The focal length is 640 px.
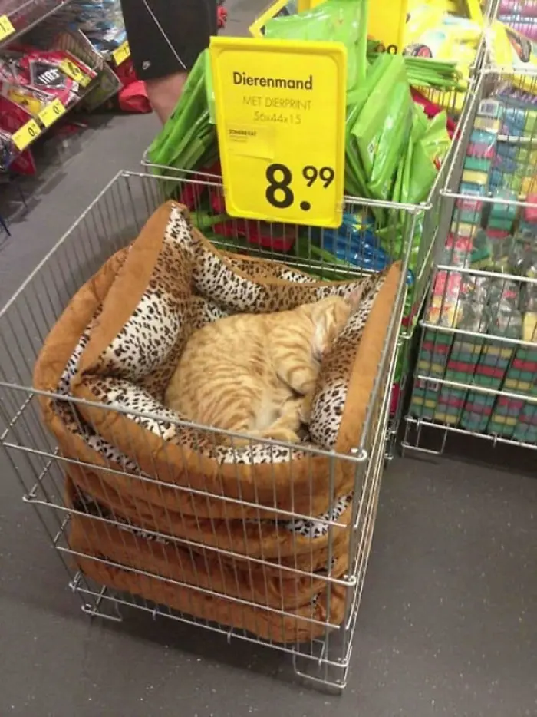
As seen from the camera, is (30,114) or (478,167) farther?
(30,114)

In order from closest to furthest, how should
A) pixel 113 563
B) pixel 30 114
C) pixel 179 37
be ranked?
pixel 113 563, pixel 179 37, pixel 30 114

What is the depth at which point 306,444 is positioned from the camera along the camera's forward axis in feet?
3.09

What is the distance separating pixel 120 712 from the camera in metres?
1.21

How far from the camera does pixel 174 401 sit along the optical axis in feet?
3.95

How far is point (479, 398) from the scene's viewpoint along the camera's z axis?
4.70 ft

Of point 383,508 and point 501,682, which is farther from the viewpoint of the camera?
point 383,508

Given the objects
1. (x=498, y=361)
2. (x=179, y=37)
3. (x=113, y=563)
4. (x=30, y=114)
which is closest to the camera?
(x=113, y=563)

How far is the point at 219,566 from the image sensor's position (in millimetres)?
1070

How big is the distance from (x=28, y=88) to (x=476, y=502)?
7.31 ft

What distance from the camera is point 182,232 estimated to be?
3.96 ft

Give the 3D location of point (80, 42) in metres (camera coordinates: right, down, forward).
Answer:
(-0.81, -1.36, 2.75)

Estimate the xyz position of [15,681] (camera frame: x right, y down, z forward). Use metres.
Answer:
(-0.50, 0.63, 1.25)

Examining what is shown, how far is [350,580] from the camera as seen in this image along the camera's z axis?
975mm

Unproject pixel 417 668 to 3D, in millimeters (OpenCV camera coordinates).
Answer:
(293, 608, 1249)

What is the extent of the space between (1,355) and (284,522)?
122 centimetres

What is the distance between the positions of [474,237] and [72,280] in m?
1.06

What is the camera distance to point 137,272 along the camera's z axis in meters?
1.10

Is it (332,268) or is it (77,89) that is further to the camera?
(77,89)

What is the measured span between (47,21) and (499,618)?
285cm

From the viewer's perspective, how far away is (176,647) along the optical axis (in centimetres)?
129

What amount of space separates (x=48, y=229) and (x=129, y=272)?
4.69 feet

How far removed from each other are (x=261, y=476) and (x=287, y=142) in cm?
59
